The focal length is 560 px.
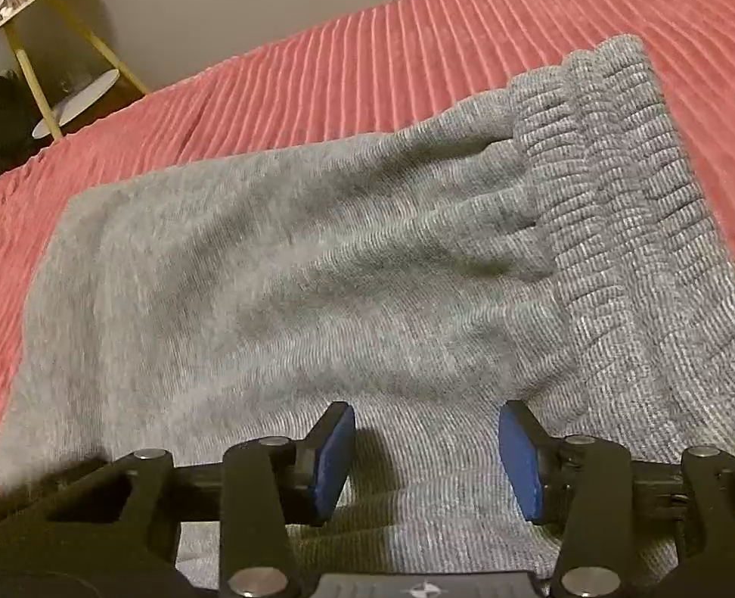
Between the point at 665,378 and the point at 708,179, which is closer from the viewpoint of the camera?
the point at 665,378

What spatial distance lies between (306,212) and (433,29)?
0.362 m

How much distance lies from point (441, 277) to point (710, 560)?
120 mm

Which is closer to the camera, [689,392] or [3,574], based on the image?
[3,574]

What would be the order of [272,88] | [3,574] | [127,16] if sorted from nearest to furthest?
[3,574] < [272,88] < [127,16]

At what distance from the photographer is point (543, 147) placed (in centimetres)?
15.7

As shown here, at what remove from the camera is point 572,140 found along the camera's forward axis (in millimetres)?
153

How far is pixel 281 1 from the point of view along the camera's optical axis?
1897 millimetres

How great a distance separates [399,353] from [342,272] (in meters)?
0.032

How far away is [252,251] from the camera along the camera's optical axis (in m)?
0.194

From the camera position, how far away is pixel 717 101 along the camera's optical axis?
0.281 metres

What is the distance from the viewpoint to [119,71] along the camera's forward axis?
1972 mm

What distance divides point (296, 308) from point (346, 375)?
1.15 inches

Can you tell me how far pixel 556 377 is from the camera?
0.470ft

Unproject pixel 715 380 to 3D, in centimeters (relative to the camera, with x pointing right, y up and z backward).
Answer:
(8.3, -2.0, -11.7)

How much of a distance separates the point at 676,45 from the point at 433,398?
344 millimetres

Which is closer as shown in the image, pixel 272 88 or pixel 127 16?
pixel 272 88

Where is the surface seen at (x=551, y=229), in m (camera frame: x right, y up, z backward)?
(0.051, 0.019, -0.151)

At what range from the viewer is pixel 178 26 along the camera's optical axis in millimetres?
1969

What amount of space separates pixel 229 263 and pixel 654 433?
145 mm

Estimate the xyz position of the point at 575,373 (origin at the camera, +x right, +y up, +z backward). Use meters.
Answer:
(0.054, -0.020, -0.141)

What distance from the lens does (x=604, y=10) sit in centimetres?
40.4

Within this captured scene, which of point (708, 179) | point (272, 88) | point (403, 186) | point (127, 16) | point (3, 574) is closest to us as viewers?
point (3, 574)
